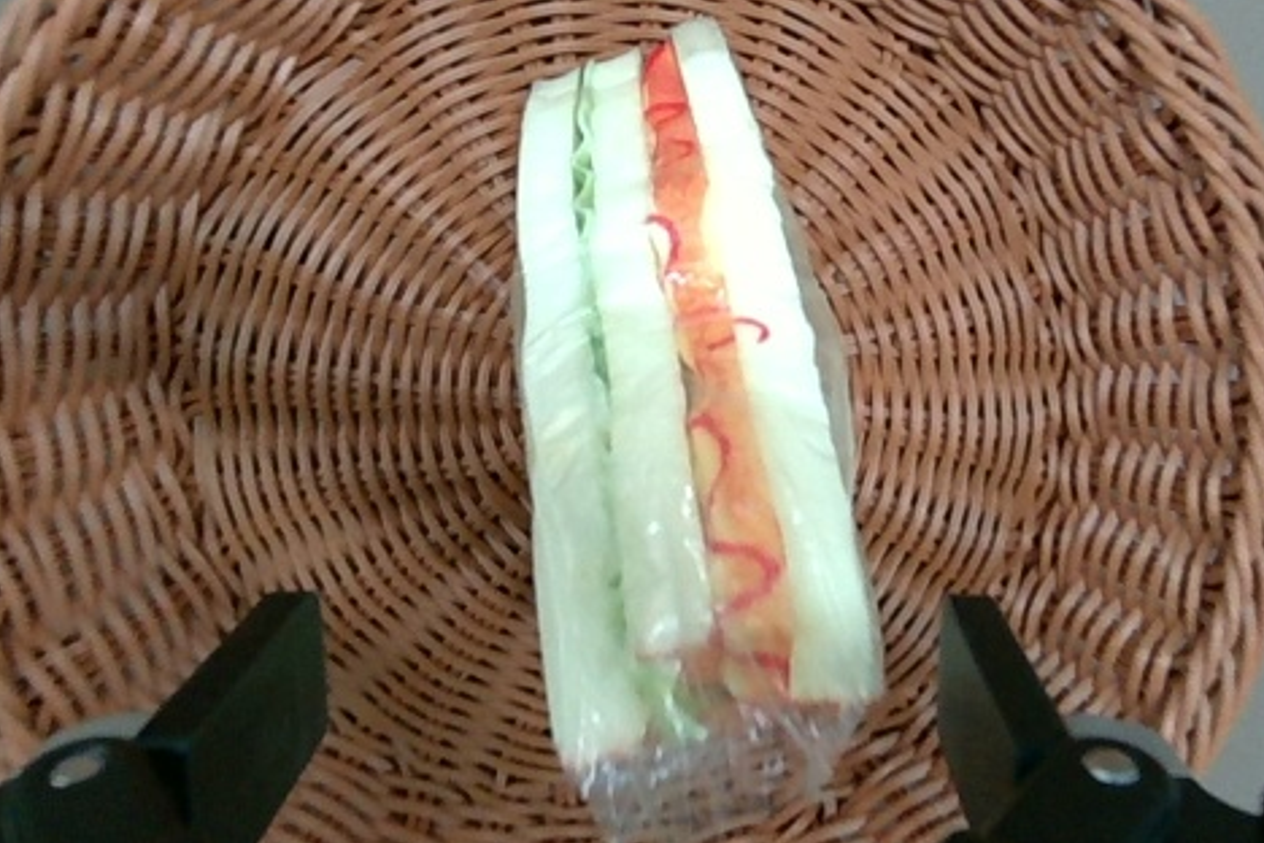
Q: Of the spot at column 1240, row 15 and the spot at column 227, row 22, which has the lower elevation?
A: spot at column 1240, row 15
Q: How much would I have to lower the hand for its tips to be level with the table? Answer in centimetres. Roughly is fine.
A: 11
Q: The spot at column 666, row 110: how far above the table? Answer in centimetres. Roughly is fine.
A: 7
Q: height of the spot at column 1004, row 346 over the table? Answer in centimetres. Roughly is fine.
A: 2
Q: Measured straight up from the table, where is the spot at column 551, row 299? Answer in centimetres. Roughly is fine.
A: 9
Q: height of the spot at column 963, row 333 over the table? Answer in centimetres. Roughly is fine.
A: 2
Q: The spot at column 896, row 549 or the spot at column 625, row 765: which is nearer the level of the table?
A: spot at column 896, row 549
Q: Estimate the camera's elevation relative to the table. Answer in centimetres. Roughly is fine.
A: 27
